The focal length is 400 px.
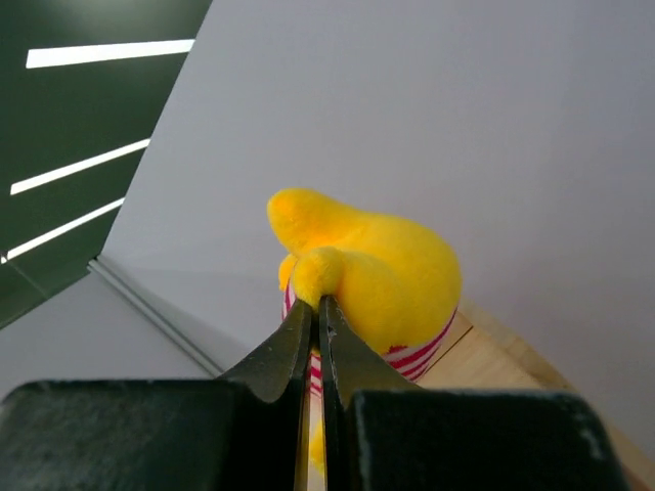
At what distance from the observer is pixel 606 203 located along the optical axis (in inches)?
17.63

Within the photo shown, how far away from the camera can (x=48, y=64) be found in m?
1.83

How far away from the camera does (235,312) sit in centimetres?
79.5

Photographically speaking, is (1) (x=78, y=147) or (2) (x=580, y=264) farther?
(1) (x=78, y=147)

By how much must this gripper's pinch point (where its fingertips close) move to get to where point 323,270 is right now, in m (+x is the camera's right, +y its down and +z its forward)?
(0.003, -0.013, -0.011)

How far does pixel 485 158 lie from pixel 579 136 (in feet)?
0.32

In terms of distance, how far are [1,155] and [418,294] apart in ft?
8.20

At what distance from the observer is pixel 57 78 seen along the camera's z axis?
1914mm

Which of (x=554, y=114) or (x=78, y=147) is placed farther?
(x=78, y=147)

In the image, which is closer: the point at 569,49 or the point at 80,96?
the point at 569,49

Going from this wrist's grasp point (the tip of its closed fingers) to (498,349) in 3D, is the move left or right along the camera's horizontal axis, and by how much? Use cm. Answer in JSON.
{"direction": "right", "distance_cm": 17.4}

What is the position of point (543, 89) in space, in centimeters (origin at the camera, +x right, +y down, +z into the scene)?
(23.1, -17.0, 42.2)

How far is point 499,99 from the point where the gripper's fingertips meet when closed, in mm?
399

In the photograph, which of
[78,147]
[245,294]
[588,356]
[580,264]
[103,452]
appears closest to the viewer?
[103,452]

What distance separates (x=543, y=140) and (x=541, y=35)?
10.8 cm

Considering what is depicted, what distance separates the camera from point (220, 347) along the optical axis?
0.87 meters

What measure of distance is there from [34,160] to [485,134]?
2456mm

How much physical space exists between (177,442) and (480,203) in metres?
0.52

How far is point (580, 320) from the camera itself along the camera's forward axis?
523 mm

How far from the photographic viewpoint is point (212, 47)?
542 millimetres

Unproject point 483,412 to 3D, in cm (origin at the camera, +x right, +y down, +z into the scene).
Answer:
(1.3, 1.4, 3.3)

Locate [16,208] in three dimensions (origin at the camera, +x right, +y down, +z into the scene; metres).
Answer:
(-1.784, -0.234, 2.276)

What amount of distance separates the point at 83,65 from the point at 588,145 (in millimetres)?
2299

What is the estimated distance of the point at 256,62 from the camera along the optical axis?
52.9 cm

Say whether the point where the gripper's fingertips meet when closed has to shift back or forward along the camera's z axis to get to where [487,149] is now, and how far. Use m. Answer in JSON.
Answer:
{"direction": "forward", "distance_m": 0.324}

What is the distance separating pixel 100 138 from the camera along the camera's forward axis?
7.900 feet

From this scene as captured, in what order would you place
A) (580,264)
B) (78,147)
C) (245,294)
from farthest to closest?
1. (78,147)
2. (245,294)
3. (580,264)
